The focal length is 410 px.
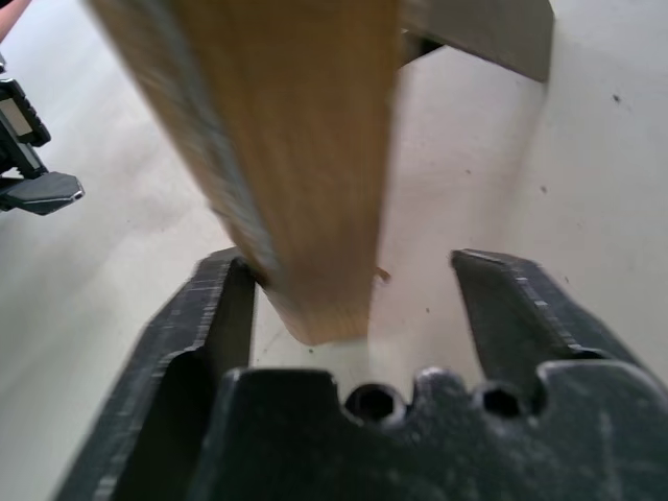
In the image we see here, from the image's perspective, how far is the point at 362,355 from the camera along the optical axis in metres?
0.127

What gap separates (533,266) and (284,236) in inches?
1.89

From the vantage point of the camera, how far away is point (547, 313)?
2.63 inches

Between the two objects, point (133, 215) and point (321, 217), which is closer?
point (321, 217)

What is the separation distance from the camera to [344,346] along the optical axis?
130 mm

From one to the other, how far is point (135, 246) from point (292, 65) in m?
0.178

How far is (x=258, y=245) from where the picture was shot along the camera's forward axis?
0.239 feet

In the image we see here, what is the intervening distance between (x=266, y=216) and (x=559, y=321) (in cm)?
5.0

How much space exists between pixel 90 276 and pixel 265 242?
17.3 centimetres

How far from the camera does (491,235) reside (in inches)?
5.09

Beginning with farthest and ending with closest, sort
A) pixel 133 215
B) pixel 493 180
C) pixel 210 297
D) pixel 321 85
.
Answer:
1. pixel 133 215
2. pixel 493 180
3. pixel 210 297
4. pixel 321 85

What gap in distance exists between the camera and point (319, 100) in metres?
0.052

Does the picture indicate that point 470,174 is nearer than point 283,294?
No

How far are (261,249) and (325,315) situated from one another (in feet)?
0.135

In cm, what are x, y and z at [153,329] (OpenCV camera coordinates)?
(-2.8, 1.3, 6.5)

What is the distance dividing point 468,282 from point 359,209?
3.8 centimetres

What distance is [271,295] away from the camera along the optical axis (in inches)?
3.88

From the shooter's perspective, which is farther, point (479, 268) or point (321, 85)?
point (479, 268)

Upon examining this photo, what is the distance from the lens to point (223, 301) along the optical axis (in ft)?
0.236

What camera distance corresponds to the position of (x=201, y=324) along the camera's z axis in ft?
0.214

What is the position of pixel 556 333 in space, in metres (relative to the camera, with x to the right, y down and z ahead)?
(0.036, 0.013, 0.064)

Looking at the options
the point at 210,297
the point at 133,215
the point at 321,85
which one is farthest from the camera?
the point at 133,215

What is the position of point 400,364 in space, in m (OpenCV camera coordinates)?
(0.021, 0.034, 0.121)
